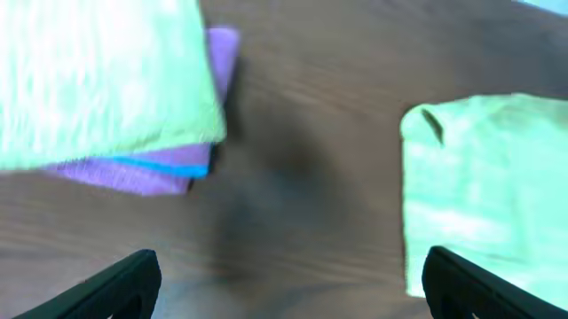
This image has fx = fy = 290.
Which is farther away in this picture, the surface at (456,16) or the surface at (368,233)?
the surface at (456,16)
depth of the surface at (40,48)
[cm]
17.2 centimetres
How distant is the surface at (456,16) from the surface at (368,233), in cm?
40.5 centimetres
What's the length of the vector from the surface at (364,184) to the surface at (535,145), in cm?
27.6 centimetres
At what distance from the camera does the surface at (364,184) appear, in cm?
30.8 centimetres
Let me know the depth of the surface at (535,145). [cm]
39.2 centimetres
Straight-line distance, the surface at (191,203) to the surface at (27,303), in cm?
13.2 centimetres
Would the surface at (27,303) be more than 9 centimetres from the camera in this shot? Return a boolean.
true
